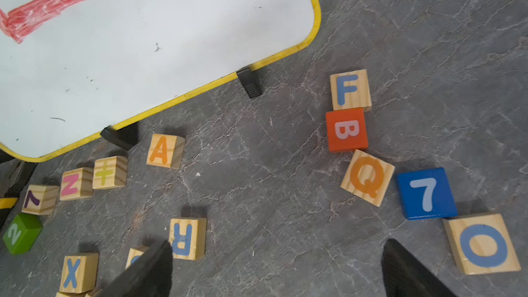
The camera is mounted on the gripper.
Input: With focus locked on the cube at (24, 230), does the sign block at (426, 197) sit behind the focus or in front of the focus?
Output: In front of the focus
Input: If the box drawn around the sign block at (426, 197) is expanded until it covers the cube at (24, 230) too, which vertical edge of the box stays where it was, the left or right one?
Output: Right
Input: Would a gripper starting at the left edge of the image have more or less risk of hitting the whiteboard at (176, 5) than one at the right edge?
Output: More
Input: Were the two exactly the same model, which would appear bigger in this gripper's view, the sign block at (426, 197) or the cube at (24, 230)?
Output: The sign block
Input: For a person facing the camera, which one is on their left, the cube at (24, 230) or the sign block at (426, 197)?
Output: The sign block
